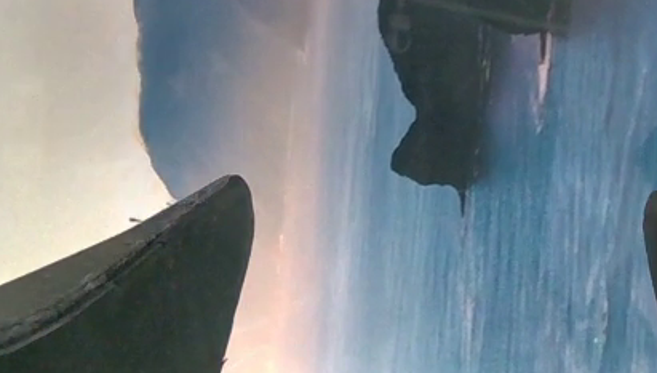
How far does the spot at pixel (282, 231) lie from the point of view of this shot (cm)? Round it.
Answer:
20 cm
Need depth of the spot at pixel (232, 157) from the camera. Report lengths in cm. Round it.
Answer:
19 cm
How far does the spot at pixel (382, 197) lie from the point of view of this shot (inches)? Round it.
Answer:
8 in
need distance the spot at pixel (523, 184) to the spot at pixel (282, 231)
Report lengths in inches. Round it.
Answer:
3 in
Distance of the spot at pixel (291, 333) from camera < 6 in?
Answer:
no
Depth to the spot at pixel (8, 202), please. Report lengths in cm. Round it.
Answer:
18 cm
